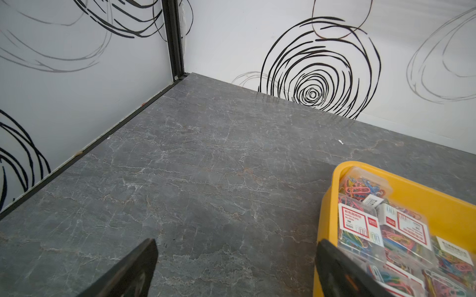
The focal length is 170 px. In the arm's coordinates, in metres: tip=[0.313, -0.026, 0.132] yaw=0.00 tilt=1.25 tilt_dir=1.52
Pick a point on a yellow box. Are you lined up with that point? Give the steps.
Yellow box: pixel (432, 203)
Spot straight below the gripper: (219, 283)
Gap right in the picture ≈ 0.284 m
Gap up in the picture ≈ 0.081 m
Picture right, in the arm's axes = (cos(yaw), sin(yaw)) = (cos(0.00), sin(0.00)) = (1.000, 0.000)
Picture up, in the arm's axes = (-sin(yaw), cos(yaw)) = (0.000, 1.000)
Move = gap right × picture right + gap up × picture up = 0.284 × (1.000, 0.000) + 0.081 × (0.000, 1.000) = (0.284, 0.081) m
Target = tip + move = (0.313, -0.026) + (0.284, 0.081) = (0.597, 0.055) m
Distance to move = √(0.284² + 0.081²) = 0.295 m
Lined up (within 0.02 m)? 0.295 ≥ 0.02, so no
